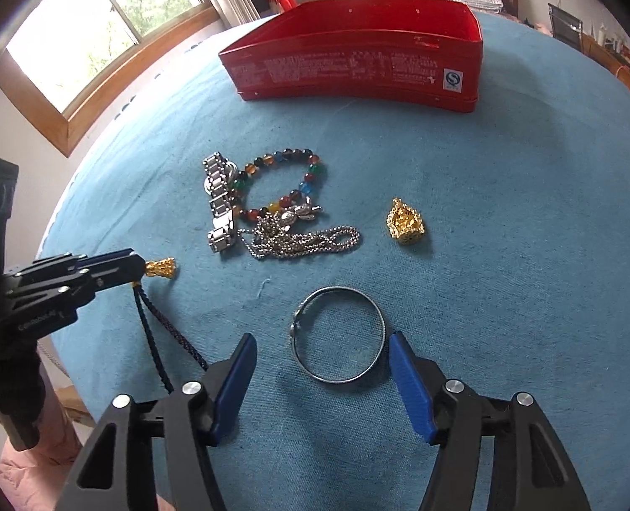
pixel <337, 104>/pixel <185, 322> farther from lens: Pixel <337, 104>.
pixel <165, 175> / pixel <473, 212> distance: 27.3 cm.
pixel <165, 175> or pixel <473, 212> nearer camera: Pixel <473, 212>.
pixel <358, 199> range from camera: 15.3 cm.
